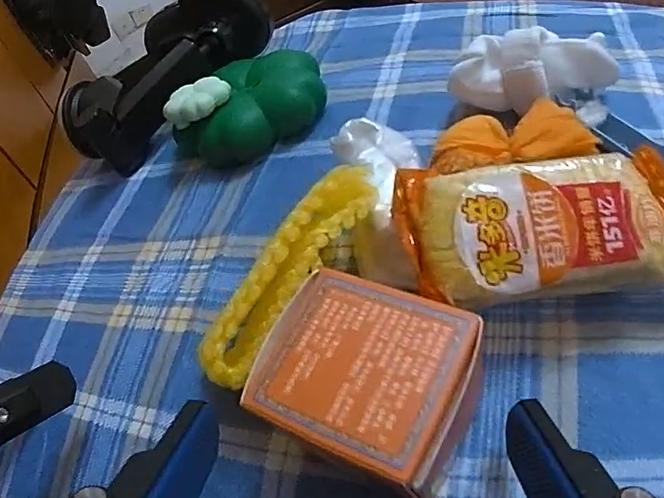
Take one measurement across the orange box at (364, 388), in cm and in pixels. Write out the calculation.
Physical size: about 4.3 cm
Endpoints: (329, 455), (414, 296)
Size in pixels = sqrt((414 - 329)^2 + (455 - 296)^2) = 180 px
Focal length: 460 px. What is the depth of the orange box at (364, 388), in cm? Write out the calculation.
Depth = focal length * physical size / size in pixels = 460 * 4.3 / 180 = 11.0 cm
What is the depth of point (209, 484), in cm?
14.4
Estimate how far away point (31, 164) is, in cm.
76.4
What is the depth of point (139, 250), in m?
0.23
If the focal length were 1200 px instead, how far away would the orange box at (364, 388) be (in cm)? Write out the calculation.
Depth = focal length * physical size / size in pixels = 1200 * 4.3 / 180 = 28.7 cm
